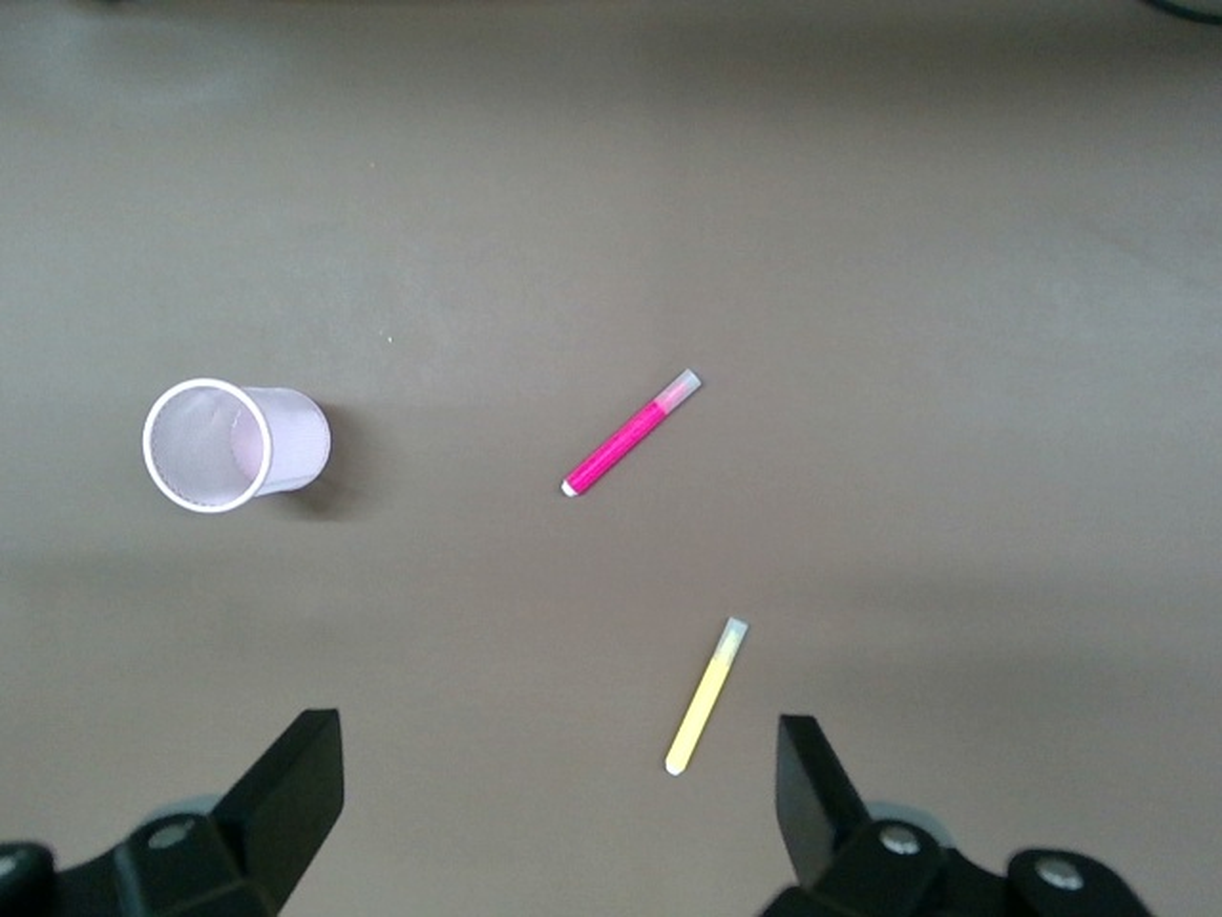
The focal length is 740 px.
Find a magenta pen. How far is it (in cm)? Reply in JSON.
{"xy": [631, 434], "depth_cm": 57.0}
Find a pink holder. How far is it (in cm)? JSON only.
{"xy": [230, 446], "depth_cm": 56.6}
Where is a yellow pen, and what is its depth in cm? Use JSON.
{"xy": [705, 698], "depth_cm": 58.0}
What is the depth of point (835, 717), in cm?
58.0
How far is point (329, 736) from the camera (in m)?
0.15
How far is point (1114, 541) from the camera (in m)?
0.56
